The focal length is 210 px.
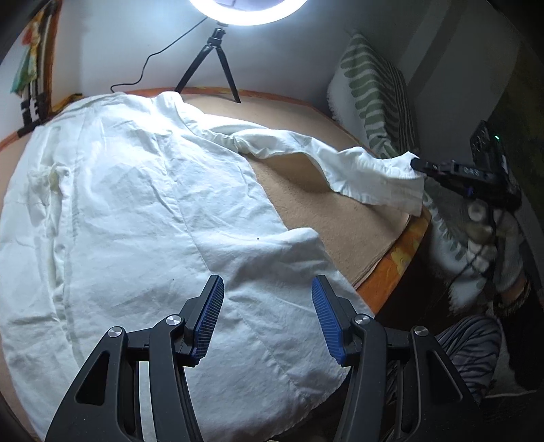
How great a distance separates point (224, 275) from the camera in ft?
0.521

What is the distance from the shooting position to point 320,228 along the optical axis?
0.242m

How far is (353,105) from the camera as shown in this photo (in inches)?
22.54

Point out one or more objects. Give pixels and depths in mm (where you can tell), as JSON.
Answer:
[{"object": "beige blanket-covered bed", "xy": [340, 217], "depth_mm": 268}, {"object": "wrinkled white cotton shirt", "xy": [135, 203], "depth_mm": 170}, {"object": "white ring light", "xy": [235, 14]}]

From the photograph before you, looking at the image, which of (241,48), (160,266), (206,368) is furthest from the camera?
(241,48)

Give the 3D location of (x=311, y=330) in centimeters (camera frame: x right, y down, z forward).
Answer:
(3.8, 8.8, 15.5)

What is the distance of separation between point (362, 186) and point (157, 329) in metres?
0.322

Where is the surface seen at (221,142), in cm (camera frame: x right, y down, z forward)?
(-6.2, -11.4, 26.6)

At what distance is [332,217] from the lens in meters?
0.263

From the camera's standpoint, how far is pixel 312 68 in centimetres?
51.8

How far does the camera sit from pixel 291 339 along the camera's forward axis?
0.473 feet

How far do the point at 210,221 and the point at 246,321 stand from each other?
95 millimetres

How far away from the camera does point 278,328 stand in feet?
0.480

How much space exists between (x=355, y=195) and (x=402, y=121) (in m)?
0.582

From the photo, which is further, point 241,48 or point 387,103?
point 387,103

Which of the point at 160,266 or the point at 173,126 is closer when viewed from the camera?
the point at 160,266

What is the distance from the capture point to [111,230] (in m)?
0.147

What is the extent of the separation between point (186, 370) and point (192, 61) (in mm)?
552
